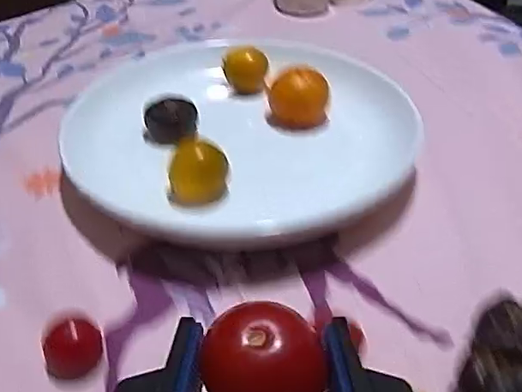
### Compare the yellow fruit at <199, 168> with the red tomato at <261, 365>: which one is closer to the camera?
The red tomato, by the look of it.

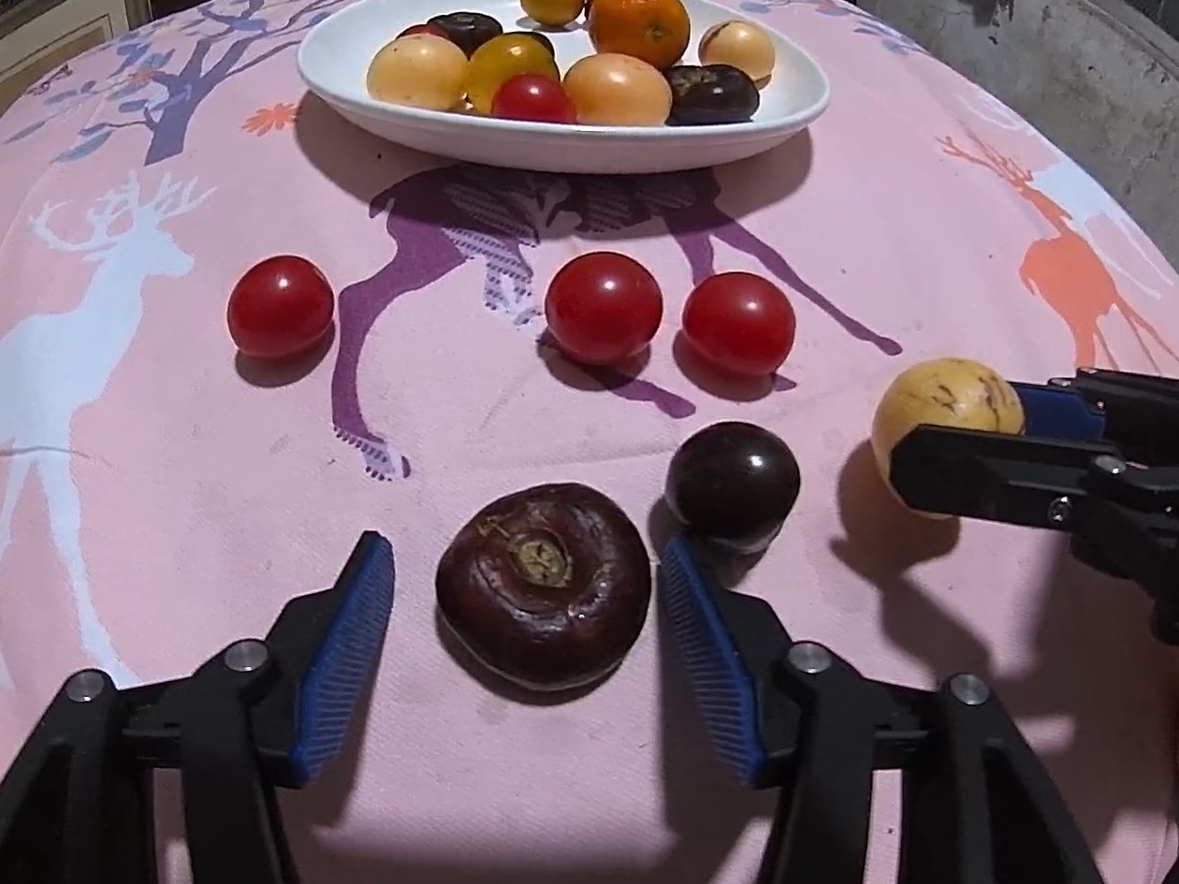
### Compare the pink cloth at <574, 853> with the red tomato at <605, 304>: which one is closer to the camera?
The pink cloth, by the look of it.

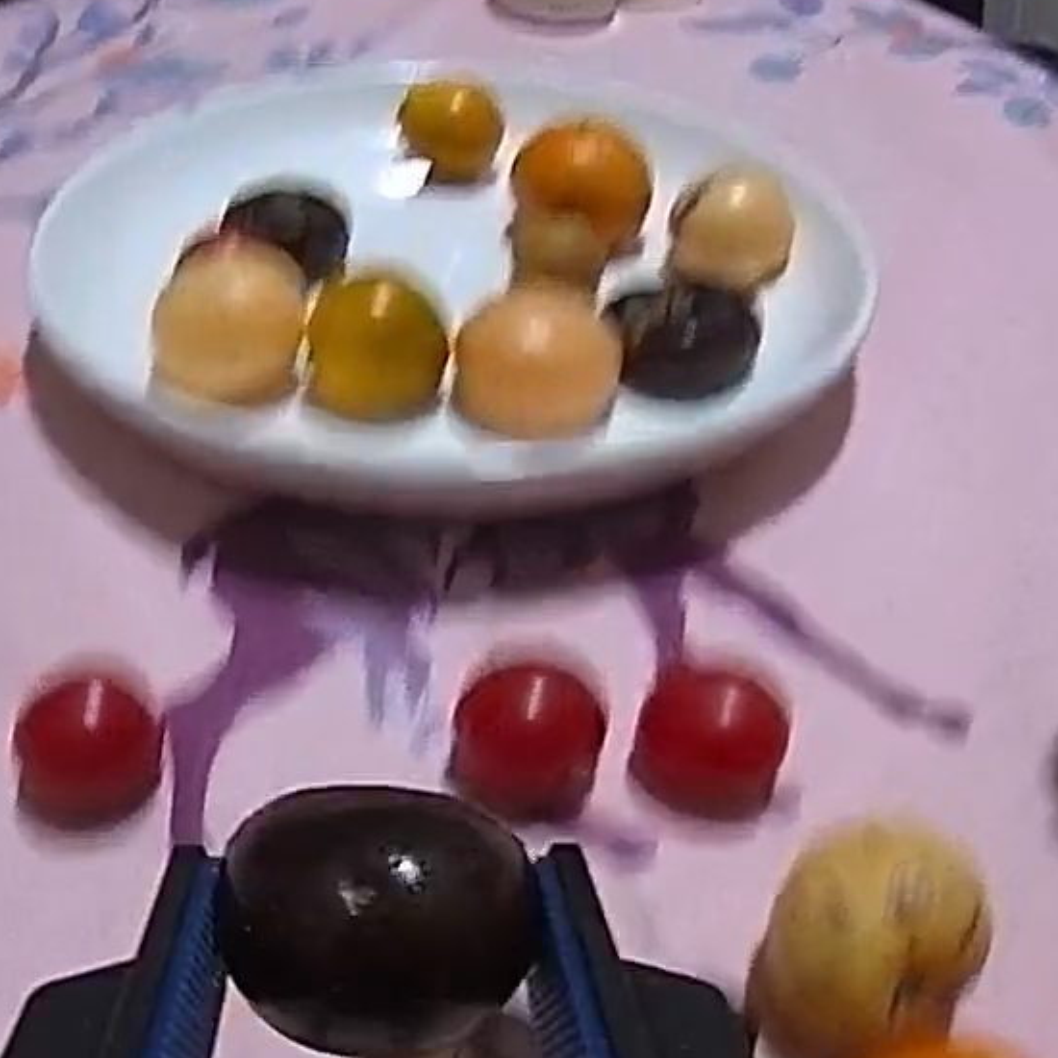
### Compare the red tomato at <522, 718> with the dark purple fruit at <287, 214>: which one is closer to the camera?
The red tomato, by the look of it.

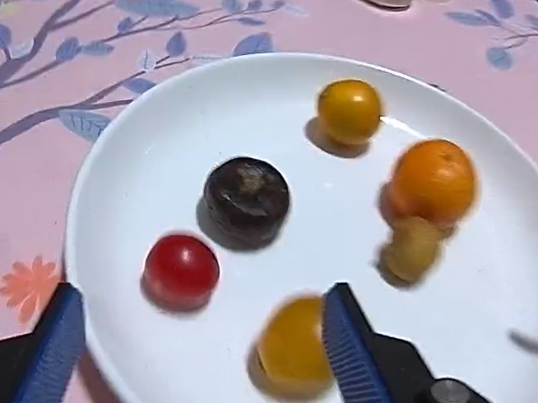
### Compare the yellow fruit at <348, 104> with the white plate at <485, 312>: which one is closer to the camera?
The white plate, by the look of it.

